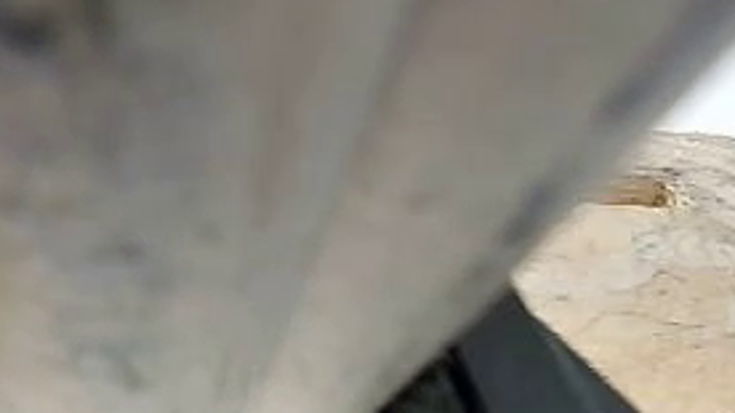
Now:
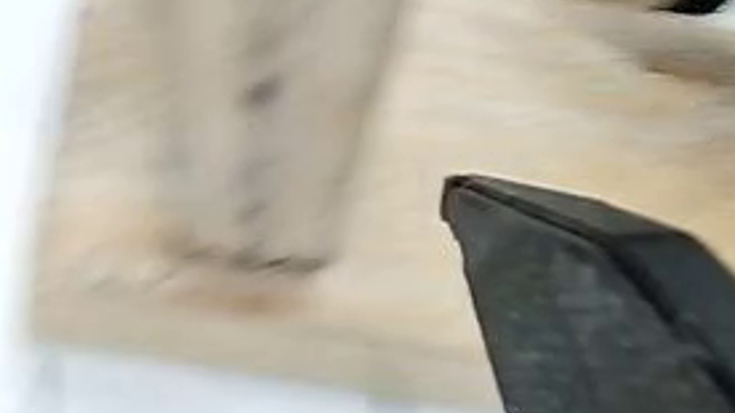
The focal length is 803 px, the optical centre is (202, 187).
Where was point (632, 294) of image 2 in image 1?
on the gripper
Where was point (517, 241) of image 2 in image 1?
on the gripper
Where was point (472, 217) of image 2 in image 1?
on the gripper
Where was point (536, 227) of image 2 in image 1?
on the gripper
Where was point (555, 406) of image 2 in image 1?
on the gripper
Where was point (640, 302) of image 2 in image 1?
on the gripper
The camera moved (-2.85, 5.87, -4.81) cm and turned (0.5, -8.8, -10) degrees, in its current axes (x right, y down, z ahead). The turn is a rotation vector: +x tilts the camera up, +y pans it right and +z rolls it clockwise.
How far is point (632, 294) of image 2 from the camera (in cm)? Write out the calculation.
Match in image 1: it moves with the camera, so can't triangulate
Depth ≈ 6.4 cm
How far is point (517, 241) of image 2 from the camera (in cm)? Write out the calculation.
Match in image 1: it moves with the camera, so can't triangulate
Depth ≈ 8.3 cm
